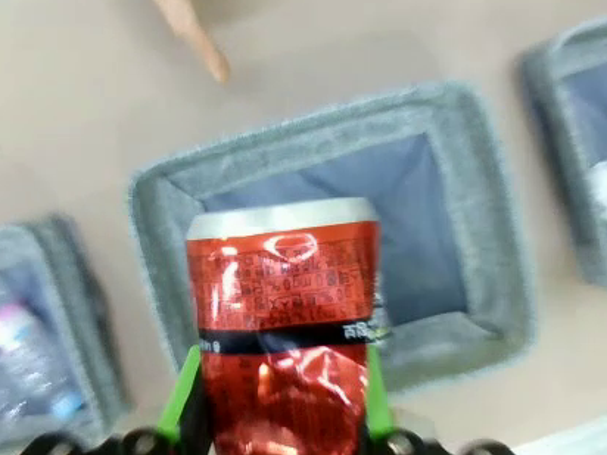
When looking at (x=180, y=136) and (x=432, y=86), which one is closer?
(x=432, y=86)

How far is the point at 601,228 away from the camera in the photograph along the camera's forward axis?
36.5 centimetres

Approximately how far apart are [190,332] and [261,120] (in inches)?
7.70

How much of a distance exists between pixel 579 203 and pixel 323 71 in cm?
24.6

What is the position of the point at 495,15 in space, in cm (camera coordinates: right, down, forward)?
(18.0, -19.5, 44.9)

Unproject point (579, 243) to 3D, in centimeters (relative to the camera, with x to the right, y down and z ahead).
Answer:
(24.3, 1.2, 42.8)

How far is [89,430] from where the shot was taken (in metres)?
0.462

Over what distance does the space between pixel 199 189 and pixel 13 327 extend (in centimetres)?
21.8

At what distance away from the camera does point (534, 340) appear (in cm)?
37.4

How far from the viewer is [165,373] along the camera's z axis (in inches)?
18.92

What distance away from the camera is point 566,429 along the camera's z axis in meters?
0.460

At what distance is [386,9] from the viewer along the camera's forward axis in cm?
45.5

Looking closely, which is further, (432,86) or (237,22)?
(237,22)

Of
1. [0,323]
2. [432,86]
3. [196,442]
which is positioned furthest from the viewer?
[0,323]

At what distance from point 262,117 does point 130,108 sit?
0.412ft

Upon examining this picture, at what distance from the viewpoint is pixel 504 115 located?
0.452 m

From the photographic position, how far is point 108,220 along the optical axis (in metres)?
0.478

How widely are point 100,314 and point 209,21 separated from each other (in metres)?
0.293

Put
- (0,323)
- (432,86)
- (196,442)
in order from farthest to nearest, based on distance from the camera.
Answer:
1. (0,323)
2. (432,86)
3. (196,442)

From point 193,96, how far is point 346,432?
400 millimetres

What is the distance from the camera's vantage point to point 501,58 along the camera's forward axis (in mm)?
450

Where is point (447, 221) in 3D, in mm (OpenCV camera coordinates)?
(124, -6, 453)

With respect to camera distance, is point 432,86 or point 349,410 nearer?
point 349,410
